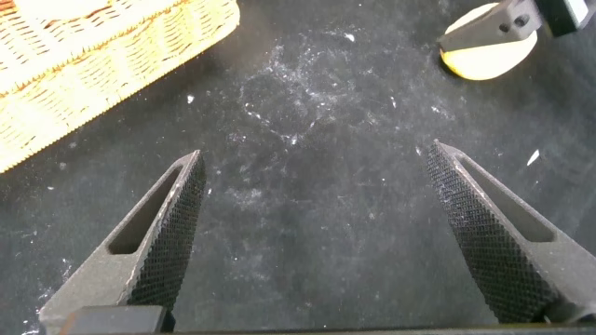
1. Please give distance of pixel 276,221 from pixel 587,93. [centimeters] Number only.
36.1
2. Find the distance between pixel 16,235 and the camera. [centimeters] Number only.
19.6
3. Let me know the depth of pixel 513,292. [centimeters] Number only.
7.5
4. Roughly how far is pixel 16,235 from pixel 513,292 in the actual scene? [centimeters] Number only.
26.6
